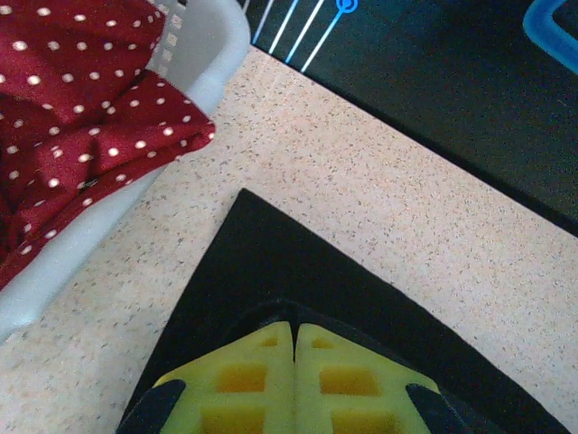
**Question:** Camera distance of the black skirt at column 271, row 263 (cm)? No need to be exact. Tell me briefly.
**Answer:** 29 cm, roughly.

**Question:** Camera distance of the red skirt at column 72, row 108 (cm)? No need to be exact. Tell me briefly.
**Answer:** 15 cm, roughly.

**Question:** Camera distance of point column 129, row 140 (cm)? No need to be exact. Tell me briefly.
**Answer:** 15 cm, roughly.

**Question:** Camera distance of point column 231, row 127 (cm)? No need to be exact. Tell me briefly.
**Answer:** 31 cm, roughly.

**Question:** Camera distance of point column 474, row 262 (cm)? No need to be exact. Tell me briefly.
**Answer:** 38 cm, roughly.

**Question:** Camera distance of point column 536, row 262 (cm)? No need to be exact. Tell me briefly.
**Answer:** 42 cm, roughly.

**Question:** depth of point column 506, row 215
(in cm) No need to be exact. Tell me briefly.
**Answer:** Somewhere near 42 cm.

